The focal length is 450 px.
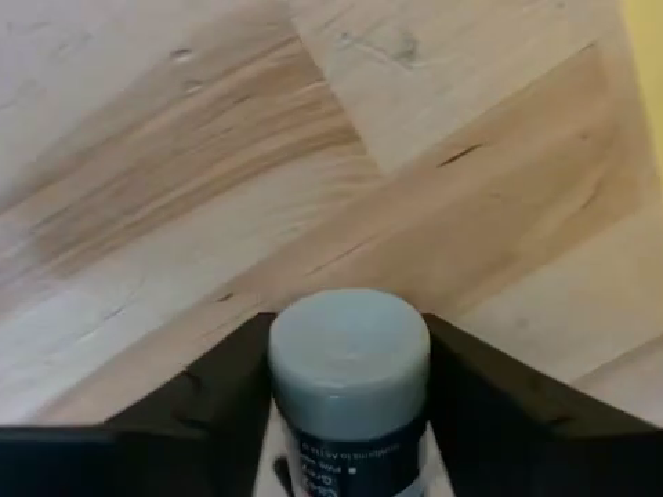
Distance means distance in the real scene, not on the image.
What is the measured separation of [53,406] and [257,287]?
62mm

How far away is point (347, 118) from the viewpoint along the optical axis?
0.09 m

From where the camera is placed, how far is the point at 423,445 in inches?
3.60

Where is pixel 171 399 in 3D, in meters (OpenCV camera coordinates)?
(-0.023, 0.022, 0.063)

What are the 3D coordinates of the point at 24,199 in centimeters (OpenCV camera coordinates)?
(-6.1, -1.0, 8.5)

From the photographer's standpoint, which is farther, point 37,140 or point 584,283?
point 584,283

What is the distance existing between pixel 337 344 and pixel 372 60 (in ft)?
0.18

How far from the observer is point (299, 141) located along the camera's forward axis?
0.292 ft

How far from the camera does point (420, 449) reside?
0.294 feet

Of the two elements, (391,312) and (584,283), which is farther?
(584,283)

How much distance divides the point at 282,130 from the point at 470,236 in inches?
1.93

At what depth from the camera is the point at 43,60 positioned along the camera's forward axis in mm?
76

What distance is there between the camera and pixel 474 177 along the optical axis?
0.10m

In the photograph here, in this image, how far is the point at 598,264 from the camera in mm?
114

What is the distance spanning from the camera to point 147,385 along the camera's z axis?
11.0 cm

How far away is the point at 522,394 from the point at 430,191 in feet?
0.15
